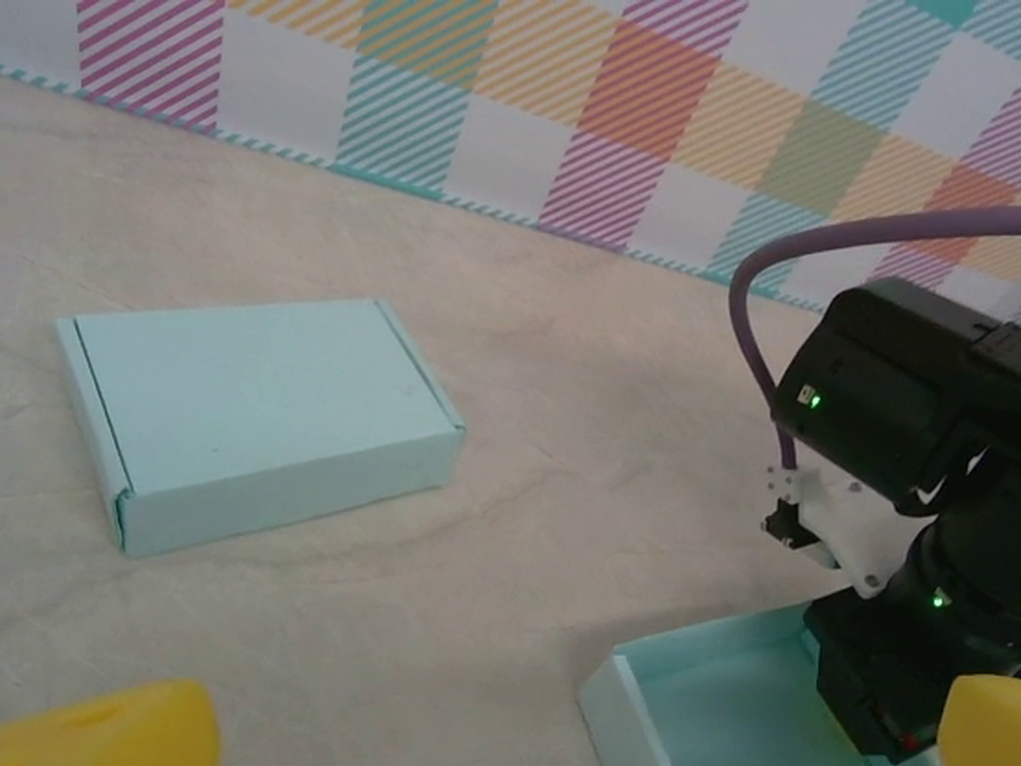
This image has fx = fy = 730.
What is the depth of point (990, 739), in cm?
8.3
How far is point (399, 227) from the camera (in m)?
0.532
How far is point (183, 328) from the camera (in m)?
0.330
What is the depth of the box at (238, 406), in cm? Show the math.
True span ≈ 15.2 cm
Edge pixels: (88, 441), (424, 365)
Span in pixels = √((424 - 88)² + (441 - 365)²) = 344 px
Depth = focal length × true span / span in pixels = 730 × 15.2 / 344 = 32.3 cm
